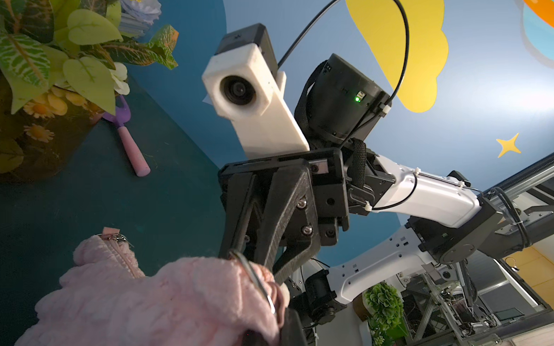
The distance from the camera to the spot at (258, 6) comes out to 0.566m.
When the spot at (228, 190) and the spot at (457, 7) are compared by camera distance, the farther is the spot at (457, 7).
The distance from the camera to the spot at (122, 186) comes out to 0.408m.
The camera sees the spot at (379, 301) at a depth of 0.713m.
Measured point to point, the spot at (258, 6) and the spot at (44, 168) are 0.513m apart.
